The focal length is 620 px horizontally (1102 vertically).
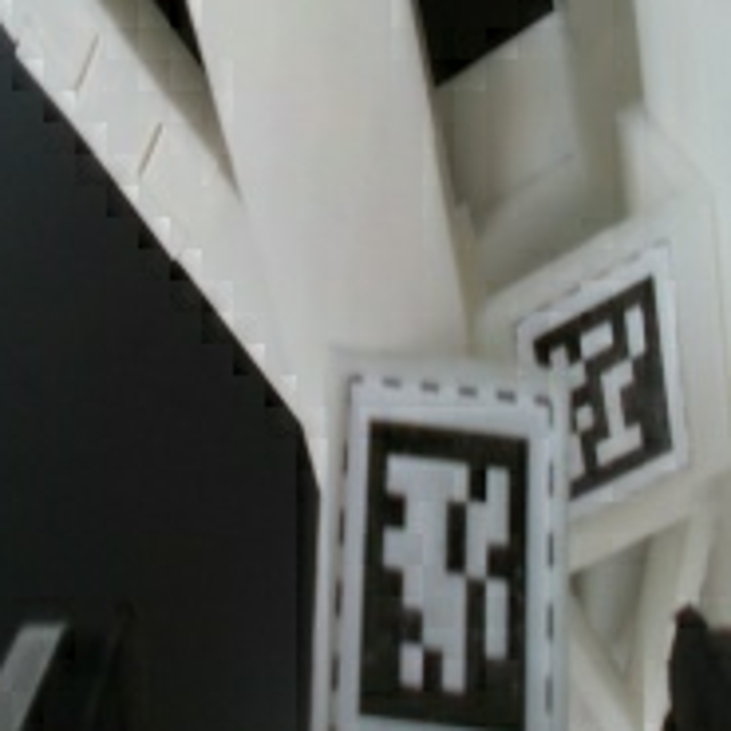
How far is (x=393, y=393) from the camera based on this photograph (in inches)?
2.99

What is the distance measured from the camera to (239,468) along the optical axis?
22.8 centimetres

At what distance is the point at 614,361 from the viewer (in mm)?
104

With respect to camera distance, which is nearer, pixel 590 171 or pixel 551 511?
pixel 551 511

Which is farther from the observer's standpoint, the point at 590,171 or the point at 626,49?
the point at 590,171

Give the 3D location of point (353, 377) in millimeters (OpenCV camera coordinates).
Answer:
(-1, 1, 76)

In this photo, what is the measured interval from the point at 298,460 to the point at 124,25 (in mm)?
101

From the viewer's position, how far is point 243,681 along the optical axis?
25.2 centimetres

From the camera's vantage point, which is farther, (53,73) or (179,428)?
(179,428)

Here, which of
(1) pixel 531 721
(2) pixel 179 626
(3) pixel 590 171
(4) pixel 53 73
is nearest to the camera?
(1) pixel 531 721

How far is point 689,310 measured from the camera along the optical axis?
10.2 centimetres

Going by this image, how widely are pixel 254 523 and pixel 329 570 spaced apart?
164 millimetres

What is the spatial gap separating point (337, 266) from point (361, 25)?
22 mm

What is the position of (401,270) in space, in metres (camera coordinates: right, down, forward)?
(0.006, -0.009, 0.100)

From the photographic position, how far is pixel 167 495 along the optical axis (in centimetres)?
23.1

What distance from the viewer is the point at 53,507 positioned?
23.3cm

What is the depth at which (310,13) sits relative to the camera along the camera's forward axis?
90 mm

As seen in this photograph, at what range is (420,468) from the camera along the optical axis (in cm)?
7.6

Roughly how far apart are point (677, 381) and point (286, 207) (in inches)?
2.62

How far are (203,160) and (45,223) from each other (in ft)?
0.24

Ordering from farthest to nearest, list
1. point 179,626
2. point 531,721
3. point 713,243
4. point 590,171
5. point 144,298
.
point 179,626 > point 144,298 > point 590,171 > point 713,243 > point 531,721

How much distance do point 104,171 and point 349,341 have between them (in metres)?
0.13

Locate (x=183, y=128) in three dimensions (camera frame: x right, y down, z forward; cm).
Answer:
(-4.9, -3.6, 16.8)
